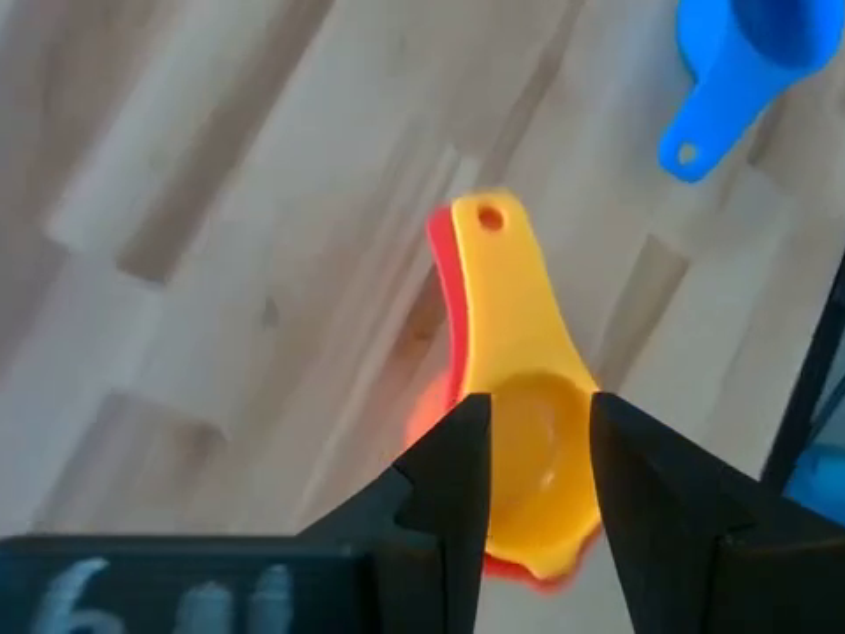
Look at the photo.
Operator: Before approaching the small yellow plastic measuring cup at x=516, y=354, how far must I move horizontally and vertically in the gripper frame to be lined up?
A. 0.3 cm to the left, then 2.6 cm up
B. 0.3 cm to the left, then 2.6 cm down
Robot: B
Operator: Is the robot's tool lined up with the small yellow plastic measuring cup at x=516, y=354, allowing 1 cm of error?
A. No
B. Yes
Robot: A
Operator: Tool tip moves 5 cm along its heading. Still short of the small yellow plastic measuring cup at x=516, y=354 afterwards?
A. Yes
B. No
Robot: A
